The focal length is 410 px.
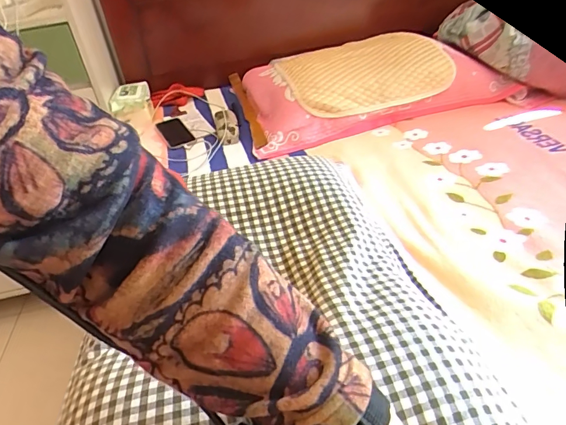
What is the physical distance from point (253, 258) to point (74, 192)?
0.308ft

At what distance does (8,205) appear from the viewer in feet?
0.542

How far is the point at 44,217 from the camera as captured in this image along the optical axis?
0.178 meters

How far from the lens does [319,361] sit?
0.721 feet

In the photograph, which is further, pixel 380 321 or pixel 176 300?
pixel 380 321

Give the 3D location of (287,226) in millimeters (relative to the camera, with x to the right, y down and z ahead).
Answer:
(6, 18, 515)

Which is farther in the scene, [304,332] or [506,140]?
[506,140]

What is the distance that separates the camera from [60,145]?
175 mm

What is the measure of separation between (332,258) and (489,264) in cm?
28.7

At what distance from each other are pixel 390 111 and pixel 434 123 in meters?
0.108

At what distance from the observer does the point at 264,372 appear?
208mm

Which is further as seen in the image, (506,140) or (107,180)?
(506,140)

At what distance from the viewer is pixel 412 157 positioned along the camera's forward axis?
2.819 feet

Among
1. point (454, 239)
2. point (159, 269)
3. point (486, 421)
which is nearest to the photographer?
point (159, 269)

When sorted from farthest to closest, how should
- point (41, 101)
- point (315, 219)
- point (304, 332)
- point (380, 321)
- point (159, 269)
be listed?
point (315, 219)
point (380, 321)
point (304, 332)
point (159, 269)
point (41, 101)

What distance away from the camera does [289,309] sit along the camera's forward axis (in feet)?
0.739

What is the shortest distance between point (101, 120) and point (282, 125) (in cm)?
83.3

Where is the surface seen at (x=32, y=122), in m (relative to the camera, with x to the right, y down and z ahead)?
(-0.101, -0.036, 0.164)

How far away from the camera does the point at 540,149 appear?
2.685 feet

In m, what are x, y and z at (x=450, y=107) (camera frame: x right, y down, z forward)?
(0.411, -0.258, 1.006)

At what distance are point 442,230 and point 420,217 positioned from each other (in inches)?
1.60

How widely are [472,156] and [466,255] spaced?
0.986 ft

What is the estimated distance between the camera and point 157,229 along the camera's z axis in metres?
0.197
